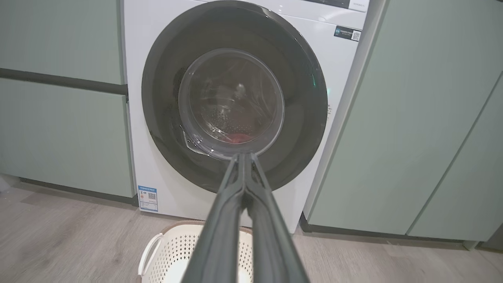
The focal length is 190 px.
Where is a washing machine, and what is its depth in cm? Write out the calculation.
Position in the image: (238, 64)
Edges: (129, 116), (333, 116)
Size in the image = 333 - 129 = 204 px
Actual size: about 60.0 cm
Distance from the camera = focal length * actual size / size in the image = 190 * 60.0 / 204 = 55.9 cm
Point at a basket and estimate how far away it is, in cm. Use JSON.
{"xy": [171, 245], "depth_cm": 56.2}
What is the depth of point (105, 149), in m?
0.630
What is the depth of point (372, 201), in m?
0.679
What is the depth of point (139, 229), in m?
0.697
